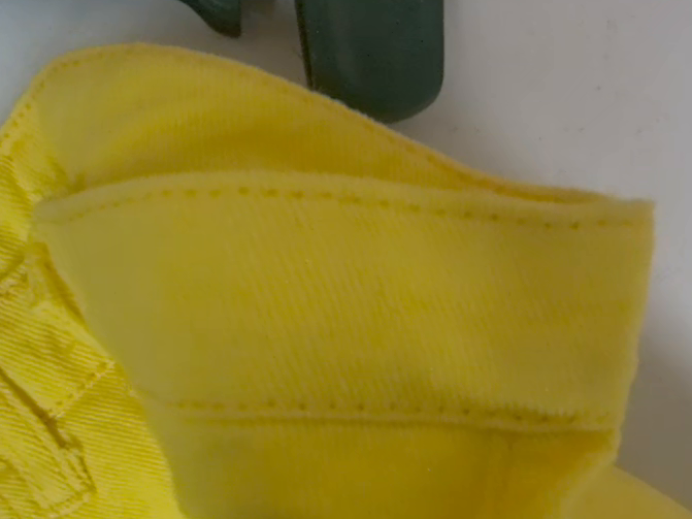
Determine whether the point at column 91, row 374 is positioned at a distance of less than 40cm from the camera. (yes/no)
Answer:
Yes
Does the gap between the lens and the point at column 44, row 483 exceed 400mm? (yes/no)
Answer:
No
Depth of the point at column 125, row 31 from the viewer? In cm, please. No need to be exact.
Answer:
Roughly 20cm
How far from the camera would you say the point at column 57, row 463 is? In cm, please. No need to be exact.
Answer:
Roughly 20cm
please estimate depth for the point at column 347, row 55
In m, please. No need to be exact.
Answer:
Roughly 0.19m
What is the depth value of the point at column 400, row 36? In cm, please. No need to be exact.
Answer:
Roughly 19cm
